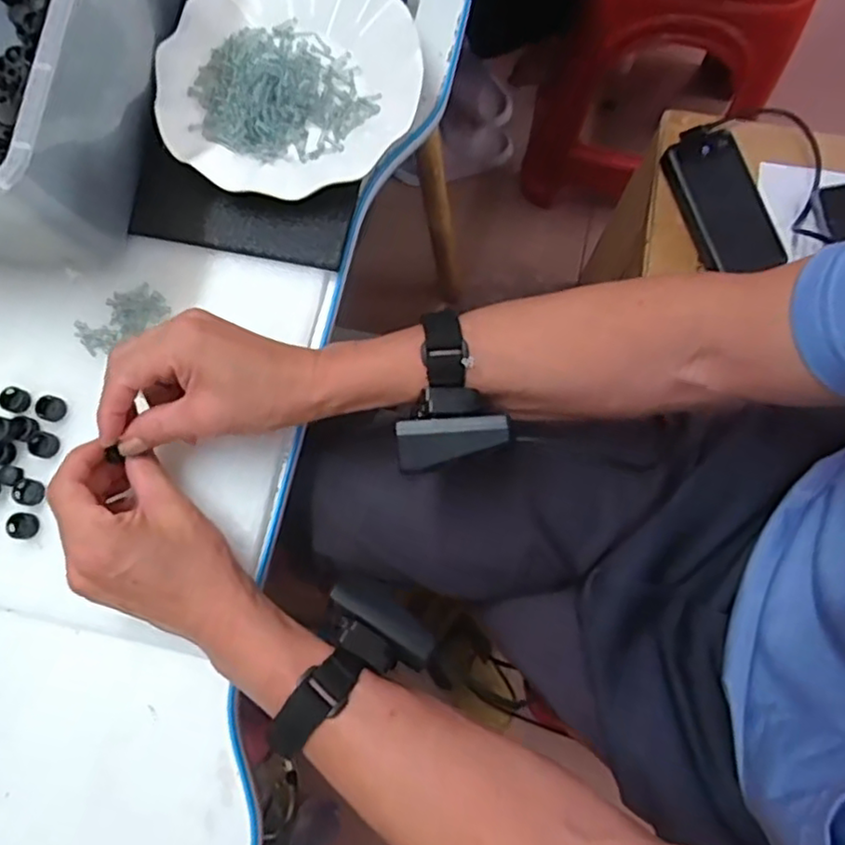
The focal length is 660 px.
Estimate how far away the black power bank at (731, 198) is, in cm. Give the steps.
Edge pixels: (686, 130), (750, 272)
True size ≈ 15.7 cm
Size in the image = √((750 − 686)² + (272 − 130)²) = 156 px
Depth = focal length × true size / size in the image = 660 × 15.7 / 156 = 66.4 cm
